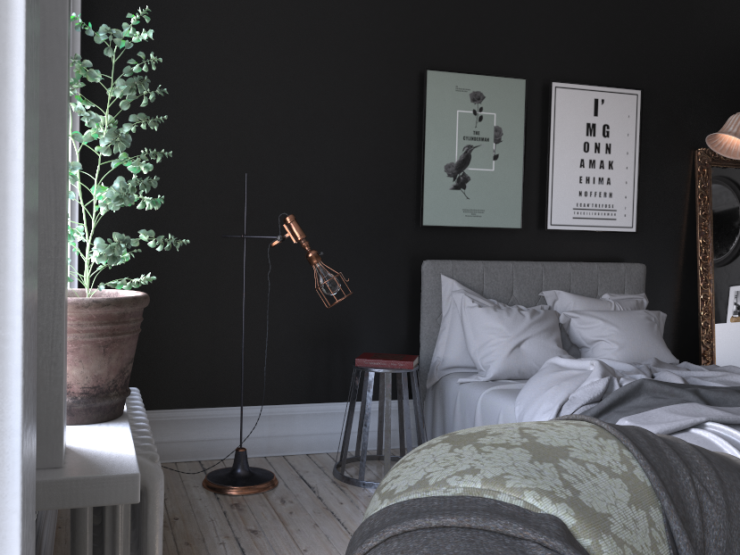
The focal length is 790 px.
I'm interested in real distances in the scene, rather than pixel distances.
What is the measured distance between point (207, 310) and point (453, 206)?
5.95 ft

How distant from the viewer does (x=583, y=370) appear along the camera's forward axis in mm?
4258

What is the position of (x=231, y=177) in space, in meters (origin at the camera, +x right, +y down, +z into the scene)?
(-0.88, -0.64, 5.00)

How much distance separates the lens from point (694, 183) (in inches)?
244

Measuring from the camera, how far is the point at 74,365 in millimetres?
2037

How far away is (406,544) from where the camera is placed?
847mm

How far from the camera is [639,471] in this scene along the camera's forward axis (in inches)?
46.9

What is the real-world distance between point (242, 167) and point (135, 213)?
73 centimetres

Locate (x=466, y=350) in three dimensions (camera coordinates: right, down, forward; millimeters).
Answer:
(621, 469, 5136)

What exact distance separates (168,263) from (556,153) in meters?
2.84

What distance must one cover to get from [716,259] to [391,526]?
595 cm

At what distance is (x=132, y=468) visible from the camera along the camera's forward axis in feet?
5.60

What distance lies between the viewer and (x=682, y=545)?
1.10 metres

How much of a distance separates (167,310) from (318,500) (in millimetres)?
1526

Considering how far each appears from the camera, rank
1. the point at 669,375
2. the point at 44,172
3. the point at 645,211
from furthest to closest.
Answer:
the point at 645,211 > the point at 669,375 > the point at 44,172

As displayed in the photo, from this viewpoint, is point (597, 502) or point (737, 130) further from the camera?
point (737, 130)

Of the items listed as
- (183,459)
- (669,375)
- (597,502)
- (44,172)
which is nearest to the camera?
(597,502)

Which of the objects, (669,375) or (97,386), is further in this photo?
(669,375)

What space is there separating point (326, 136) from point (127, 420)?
3342 mm

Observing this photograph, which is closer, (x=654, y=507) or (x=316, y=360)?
(x=654, y=507)

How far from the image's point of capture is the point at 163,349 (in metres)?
4.92

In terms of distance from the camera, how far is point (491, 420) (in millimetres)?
4441

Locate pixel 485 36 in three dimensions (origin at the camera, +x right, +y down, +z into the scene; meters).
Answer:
(0.80, -1.69, 5.54)
